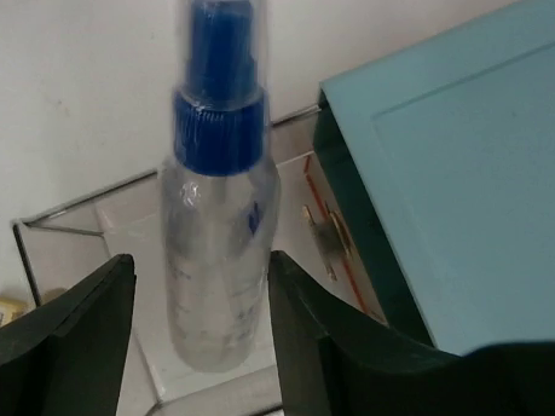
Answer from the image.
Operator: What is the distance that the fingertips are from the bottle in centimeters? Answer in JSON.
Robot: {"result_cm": 4.0}
